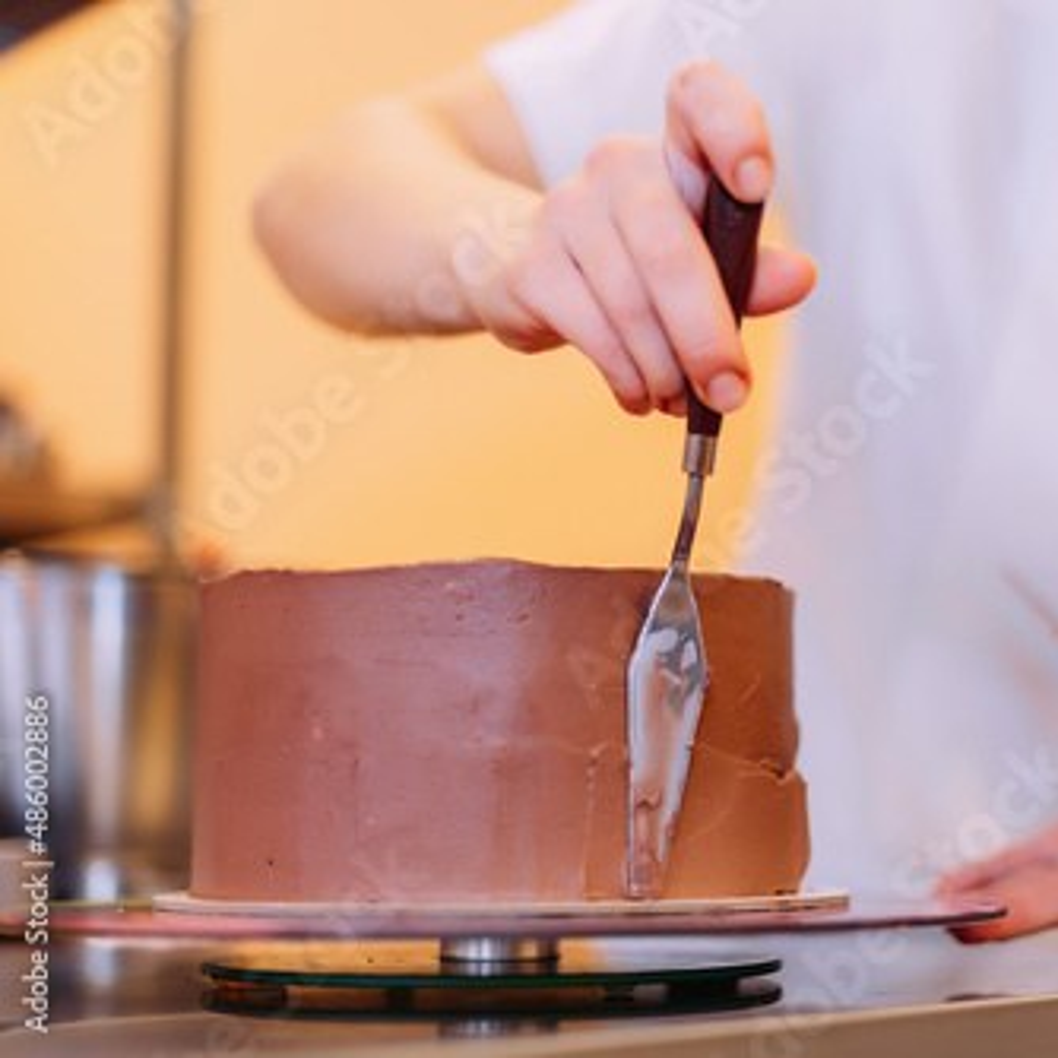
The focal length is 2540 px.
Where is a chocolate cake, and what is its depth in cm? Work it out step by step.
Location: (476, 739)
Opposite edges: (197, 733), (793, 745)
Apparent size = √((793 - 197)² + (745 - 733)²) = 596 px
Actual size ≈ 18.5 cm
Depth = focal length · actual size / apparent size = 2540 · 18.5 / 596 = 78.8 cm
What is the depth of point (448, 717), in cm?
78.1
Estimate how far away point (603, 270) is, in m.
0.832
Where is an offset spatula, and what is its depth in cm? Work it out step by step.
Location: (673, 609)
Opposite edges: (635, 894), (717, 178)
Apparent size = √((717 - 635)² + (894 - 178)²) = 721 px
Actual size ≈ 22.5 cm
Depth = focal length · actual size / apparent size = 2540 · 22.5 / 721 = 79.3 cm
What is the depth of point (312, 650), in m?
0.795
